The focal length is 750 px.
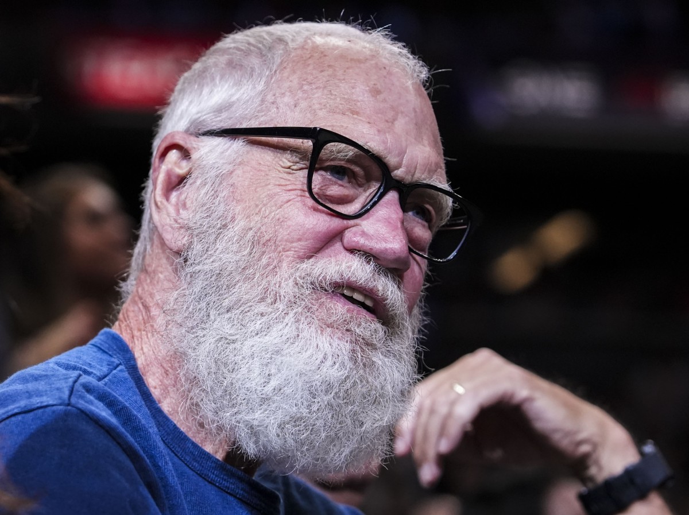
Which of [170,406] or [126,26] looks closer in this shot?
[170,406]

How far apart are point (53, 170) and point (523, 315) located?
19.9 ft

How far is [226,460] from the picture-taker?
1377 mm

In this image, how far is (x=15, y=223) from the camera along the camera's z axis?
2.11 metres

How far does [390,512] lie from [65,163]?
5.70m

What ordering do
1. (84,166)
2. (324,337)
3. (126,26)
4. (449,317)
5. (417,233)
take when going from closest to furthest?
(324,337) < (417,233) < (84,166) < (126,26) < (449,317)

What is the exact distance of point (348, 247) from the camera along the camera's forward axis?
55.3 inches

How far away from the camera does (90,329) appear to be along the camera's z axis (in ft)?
9.87

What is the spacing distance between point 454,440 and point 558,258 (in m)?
8.44

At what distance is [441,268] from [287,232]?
23.6 feet

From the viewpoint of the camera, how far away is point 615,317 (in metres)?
8.12

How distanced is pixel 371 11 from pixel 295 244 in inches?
287

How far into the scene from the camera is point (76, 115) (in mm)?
6656

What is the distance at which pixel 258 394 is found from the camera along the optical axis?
1.34 metres

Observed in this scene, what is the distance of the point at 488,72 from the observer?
274 inches

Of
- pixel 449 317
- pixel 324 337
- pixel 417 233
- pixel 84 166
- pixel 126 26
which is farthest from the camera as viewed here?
pixel 449 317

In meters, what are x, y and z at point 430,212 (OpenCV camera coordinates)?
(0.19, -0.10, 1.66)

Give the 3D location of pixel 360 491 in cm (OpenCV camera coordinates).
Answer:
(4, 62, 200)

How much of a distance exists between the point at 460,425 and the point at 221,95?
0.89m

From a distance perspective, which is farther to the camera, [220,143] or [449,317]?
[449,317]

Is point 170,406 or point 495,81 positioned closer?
point 170,406

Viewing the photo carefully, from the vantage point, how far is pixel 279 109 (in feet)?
4.86

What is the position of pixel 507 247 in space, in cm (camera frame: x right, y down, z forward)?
(211, -13, 977)
